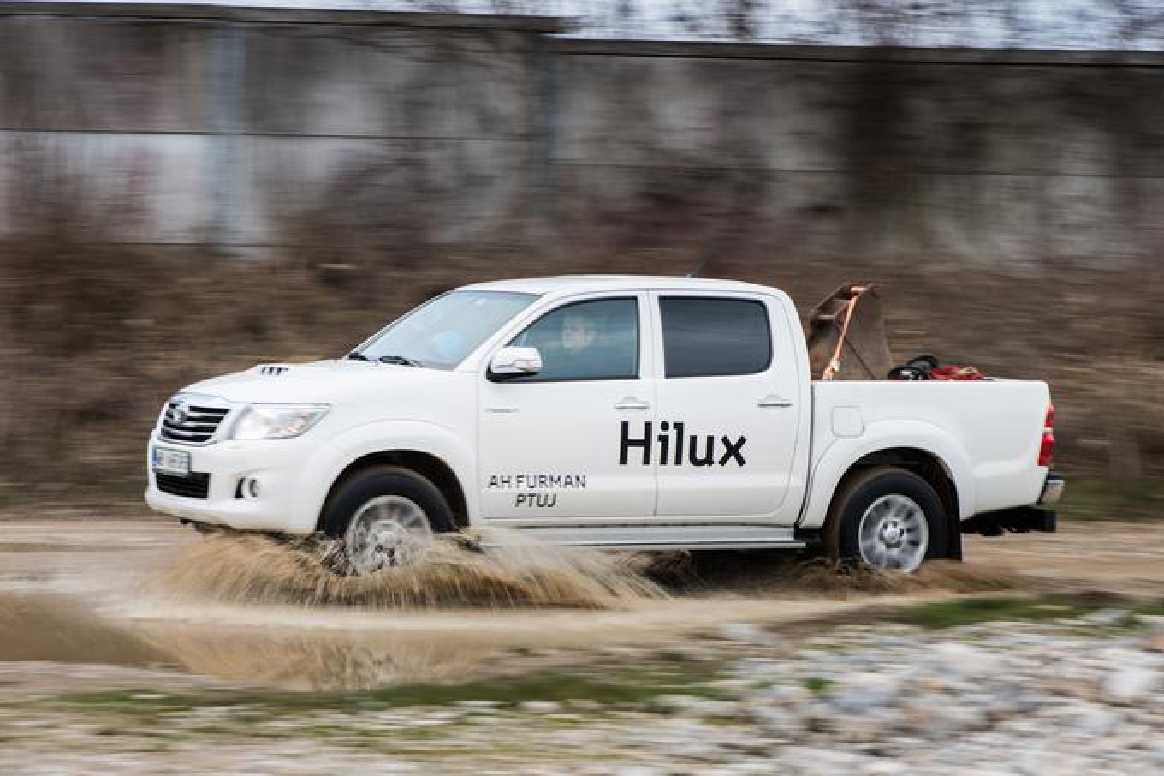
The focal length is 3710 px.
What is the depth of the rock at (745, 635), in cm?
1896.9
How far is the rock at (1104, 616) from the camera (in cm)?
1976.6
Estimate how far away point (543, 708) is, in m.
15.102
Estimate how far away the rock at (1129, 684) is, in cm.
1577.3
